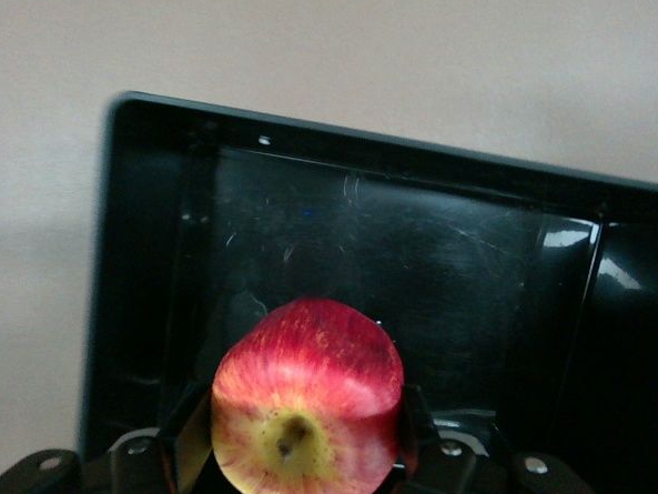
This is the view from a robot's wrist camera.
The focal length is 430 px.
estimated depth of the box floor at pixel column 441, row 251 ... 307 mm
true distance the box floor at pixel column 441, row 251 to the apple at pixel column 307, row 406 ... 200 mm
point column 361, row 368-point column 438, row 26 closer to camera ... Point column 361, row 368
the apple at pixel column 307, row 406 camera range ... 133 mm
